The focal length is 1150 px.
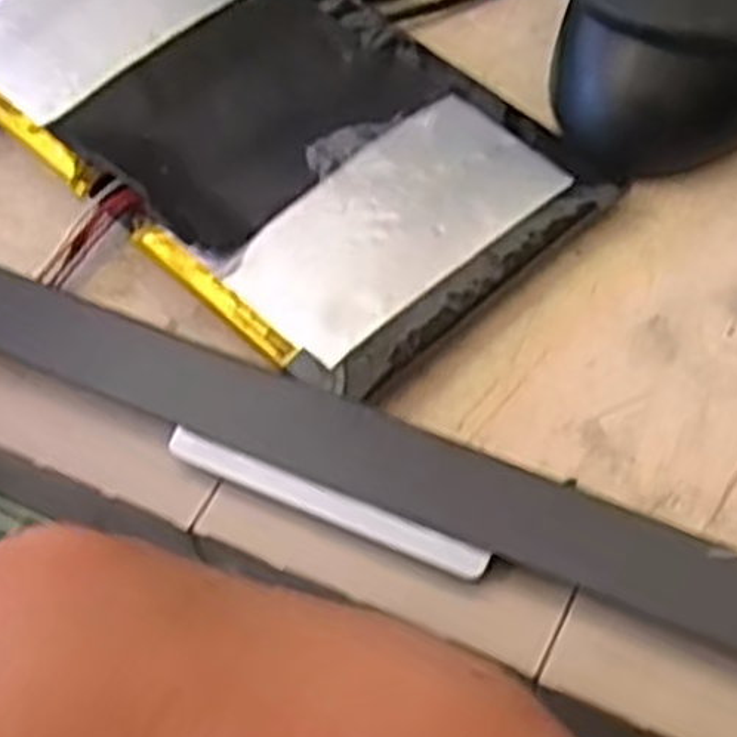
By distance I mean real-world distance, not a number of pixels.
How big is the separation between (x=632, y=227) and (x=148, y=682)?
0.182 meters

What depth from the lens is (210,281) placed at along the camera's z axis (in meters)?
0.238

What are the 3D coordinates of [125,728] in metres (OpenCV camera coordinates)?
(-0.020, 0.030, 0.095)

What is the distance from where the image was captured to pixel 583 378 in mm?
232

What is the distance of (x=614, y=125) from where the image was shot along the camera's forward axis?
25.3cm

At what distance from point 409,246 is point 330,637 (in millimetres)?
137

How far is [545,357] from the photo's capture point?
0.235m

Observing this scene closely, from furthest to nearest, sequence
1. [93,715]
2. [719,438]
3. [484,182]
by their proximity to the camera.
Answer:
[484,182], [719,438], [93,715]

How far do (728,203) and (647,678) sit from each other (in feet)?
0.417

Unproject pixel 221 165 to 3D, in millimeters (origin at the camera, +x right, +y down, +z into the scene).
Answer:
(-32, -44, 255)

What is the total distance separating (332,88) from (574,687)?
15.8 centimetres

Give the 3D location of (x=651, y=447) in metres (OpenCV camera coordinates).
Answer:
(0.055, 0.015, 0.221)

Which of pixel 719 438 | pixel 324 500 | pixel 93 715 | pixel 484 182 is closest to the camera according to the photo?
pixel 93 715

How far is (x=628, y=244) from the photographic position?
0.249m

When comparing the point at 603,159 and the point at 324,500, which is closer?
the point at 324,500

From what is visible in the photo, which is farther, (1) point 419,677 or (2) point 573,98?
(2) point 573,98

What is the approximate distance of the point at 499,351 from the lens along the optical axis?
237mm

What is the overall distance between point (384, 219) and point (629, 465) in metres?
0.071

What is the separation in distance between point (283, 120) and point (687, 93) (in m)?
0.090

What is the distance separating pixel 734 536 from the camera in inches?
8.22

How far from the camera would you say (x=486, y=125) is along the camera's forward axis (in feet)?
0.834

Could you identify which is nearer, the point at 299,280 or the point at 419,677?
the point at 419,677

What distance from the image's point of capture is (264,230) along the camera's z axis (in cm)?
24.0
